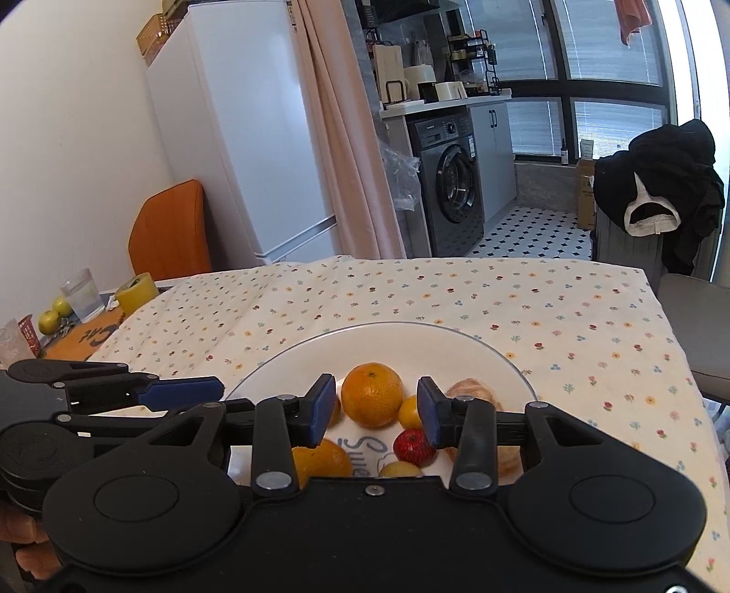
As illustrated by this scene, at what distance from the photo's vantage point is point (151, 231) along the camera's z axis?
1091 millimetres

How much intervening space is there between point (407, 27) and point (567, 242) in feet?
6.371

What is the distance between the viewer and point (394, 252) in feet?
4.430

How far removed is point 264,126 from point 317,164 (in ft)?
0.796

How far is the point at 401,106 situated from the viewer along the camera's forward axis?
1318 millimetres

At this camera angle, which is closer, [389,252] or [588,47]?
[389,252]

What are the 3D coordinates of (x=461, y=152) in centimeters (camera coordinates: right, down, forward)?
(47.3, -81.6, 169.7)

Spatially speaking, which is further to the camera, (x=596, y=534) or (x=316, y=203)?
(x=316, y=203)

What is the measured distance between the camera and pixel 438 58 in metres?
2.118

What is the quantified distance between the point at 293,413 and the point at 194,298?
459 millimetres

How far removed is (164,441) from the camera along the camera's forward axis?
0.067m

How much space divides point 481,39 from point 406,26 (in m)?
0.566

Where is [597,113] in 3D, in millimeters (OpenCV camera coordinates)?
(1574, -1334, 1756)

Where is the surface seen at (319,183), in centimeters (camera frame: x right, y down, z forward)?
(-19.2, -40.6, 111.5)

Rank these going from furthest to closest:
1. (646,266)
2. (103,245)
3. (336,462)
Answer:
(103,245)
(646,266)
(336,462)

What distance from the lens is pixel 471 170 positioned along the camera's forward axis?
5.953 feet

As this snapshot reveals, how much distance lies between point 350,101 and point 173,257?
845 mm

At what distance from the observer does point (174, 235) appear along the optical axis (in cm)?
104.7

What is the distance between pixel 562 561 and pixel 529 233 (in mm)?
2280

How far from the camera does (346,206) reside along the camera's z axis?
1.187 m

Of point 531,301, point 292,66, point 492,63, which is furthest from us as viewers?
point 492,63

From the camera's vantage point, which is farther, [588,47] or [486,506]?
[588,47]

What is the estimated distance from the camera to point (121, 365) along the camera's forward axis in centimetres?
16.8
